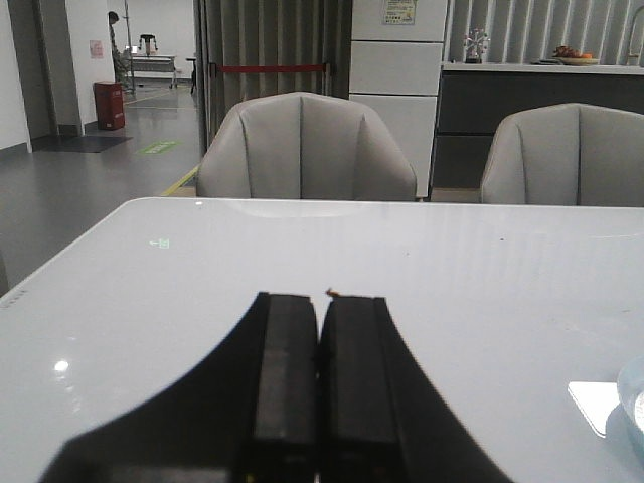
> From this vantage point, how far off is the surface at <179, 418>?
roughly 7.1 cm
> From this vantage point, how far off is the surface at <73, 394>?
roughly 39.5 cm
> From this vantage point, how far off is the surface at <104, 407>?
roughly 38.2 cm
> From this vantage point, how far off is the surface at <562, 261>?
roughly 67.5 cm
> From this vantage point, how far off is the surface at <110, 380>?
roughly 41.3 cm
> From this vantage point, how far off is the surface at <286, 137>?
roughly 116.4 cm
